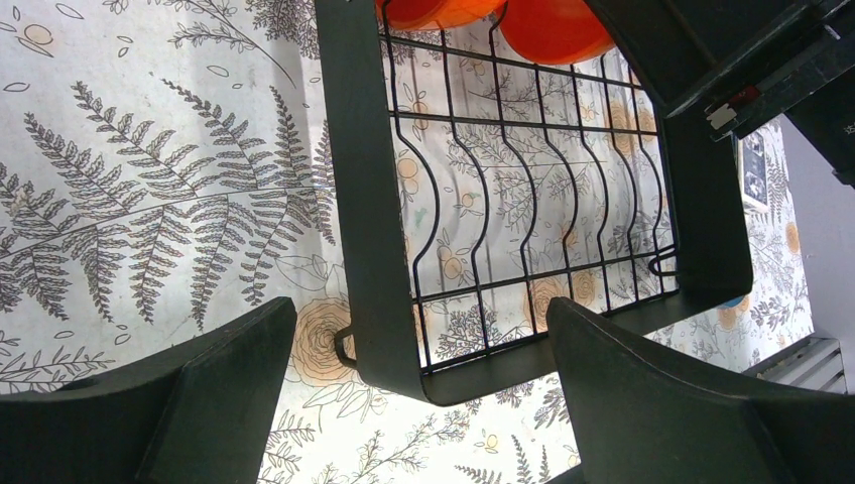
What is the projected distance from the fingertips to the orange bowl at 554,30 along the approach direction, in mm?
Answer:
About 148 mm, forward only.
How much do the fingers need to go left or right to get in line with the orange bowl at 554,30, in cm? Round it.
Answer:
Maybe 7 cm to the right.
